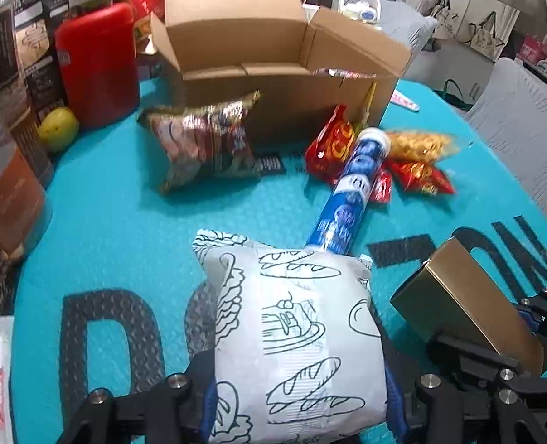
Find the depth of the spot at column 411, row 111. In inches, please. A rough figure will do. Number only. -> 16
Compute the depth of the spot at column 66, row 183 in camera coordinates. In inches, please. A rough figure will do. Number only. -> 9
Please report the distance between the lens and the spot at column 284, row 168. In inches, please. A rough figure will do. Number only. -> 10
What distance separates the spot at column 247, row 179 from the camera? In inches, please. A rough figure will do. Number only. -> 10
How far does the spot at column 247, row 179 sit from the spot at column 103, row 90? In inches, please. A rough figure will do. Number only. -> 9
